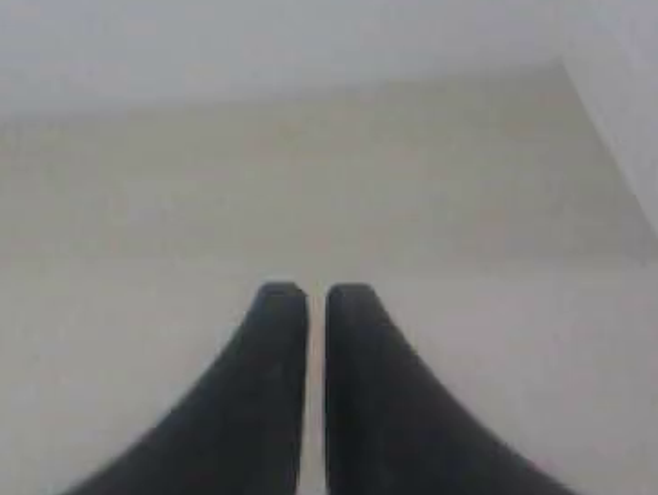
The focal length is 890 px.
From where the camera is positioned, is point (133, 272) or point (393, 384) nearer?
point (393, 384)

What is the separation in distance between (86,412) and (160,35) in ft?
1.086

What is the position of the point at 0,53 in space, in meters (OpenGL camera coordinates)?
(-0.253, 0.149, -0.681)

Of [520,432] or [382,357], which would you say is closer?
[382,357]

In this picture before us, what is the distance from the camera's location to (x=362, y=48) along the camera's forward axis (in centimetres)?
65.8

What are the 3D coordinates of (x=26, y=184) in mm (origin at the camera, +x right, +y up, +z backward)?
(-214, 45, -632)

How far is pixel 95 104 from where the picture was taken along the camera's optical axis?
2.299 feet

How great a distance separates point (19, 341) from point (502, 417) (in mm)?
253

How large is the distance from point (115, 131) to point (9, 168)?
0.267ft

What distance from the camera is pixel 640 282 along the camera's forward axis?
46.4cm

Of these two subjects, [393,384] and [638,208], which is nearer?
[393,384]

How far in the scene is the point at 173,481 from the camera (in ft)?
0.232

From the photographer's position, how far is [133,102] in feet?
2.289

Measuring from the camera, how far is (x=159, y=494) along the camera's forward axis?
0.068 m

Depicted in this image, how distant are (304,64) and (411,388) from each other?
1.965 feet

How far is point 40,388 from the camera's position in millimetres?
448

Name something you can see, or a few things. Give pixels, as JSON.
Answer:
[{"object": "cabinet", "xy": [622, 19]}]

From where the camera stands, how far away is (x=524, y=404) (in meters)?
0.403
